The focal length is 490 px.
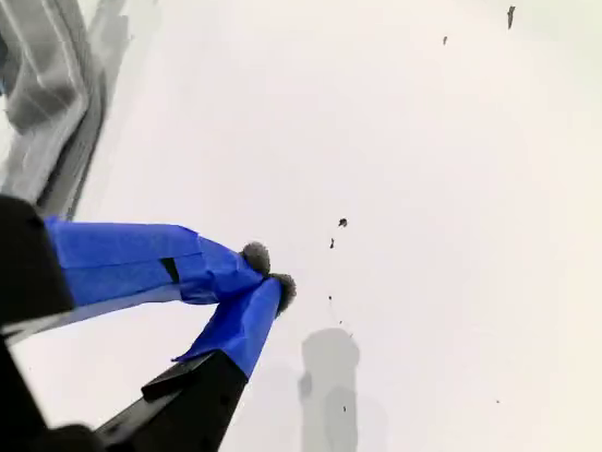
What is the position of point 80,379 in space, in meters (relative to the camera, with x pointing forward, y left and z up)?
(0.243, 0.108, -0.075)

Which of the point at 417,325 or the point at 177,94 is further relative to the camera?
the point at 177,94

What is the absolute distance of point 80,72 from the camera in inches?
14.58

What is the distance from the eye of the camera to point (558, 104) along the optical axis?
149 millimetres

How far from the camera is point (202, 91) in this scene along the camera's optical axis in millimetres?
293

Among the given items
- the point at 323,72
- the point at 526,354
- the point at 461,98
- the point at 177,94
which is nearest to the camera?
the point at 526,354

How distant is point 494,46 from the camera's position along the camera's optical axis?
0.568 feet

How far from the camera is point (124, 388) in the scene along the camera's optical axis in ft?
0.72

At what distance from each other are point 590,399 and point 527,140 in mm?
76

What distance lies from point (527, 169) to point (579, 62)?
0.04 metres

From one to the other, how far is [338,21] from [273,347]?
155mm

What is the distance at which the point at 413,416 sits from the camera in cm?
13.8

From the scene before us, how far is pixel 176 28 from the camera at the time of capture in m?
0.36

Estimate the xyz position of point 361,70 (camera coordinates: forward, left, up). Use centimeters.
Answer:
(21.2, -2.6, 6.7)

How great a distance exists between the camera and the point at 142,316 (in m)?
0.23

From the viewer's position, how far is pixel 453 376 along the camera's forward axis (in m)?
0.14

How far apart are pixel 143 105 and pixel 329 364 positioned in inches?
9.71

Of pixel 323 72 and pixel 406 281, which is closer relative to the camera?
pixel 406 281

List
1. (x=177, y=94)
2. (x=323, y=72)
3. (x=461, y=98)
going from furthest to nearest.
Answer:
(x=177, y=94) > (x=323, y=72) > (x=461, y=98)

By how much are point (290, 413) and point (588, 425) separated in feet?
0.29

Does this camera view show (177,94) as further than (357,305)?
Yes

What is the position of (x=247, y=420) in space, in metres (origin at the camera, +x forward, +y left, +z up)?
(0.173, 0.019, -0.068)

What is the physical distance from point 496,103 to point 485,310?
0.231ft
